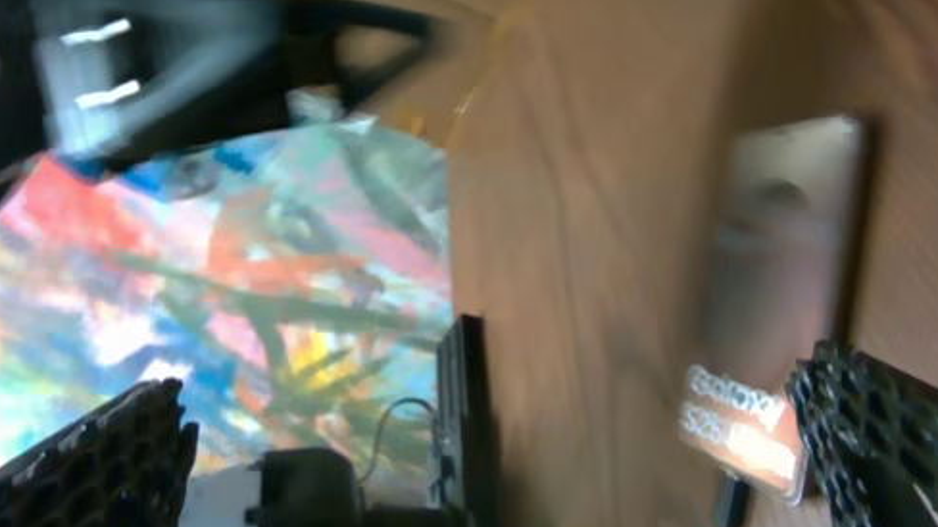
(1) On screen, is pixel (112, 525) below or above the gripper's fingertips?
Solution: In the image, pixel (112, 525) is below the gripper's fingertips.
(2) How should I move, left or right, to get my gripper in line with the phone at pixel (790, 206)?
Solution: I'm going with right.
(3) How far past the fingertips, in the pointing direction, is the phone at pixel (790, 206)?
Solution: Roughly 18.7 cm.
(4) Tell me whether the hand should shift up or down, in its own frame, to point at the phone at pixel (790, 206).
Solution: Move down.
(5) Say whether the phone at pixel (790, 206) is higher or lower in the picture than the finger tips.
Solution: In the picture, the phone at pixel (790, 206) appears higher than the finger tips.
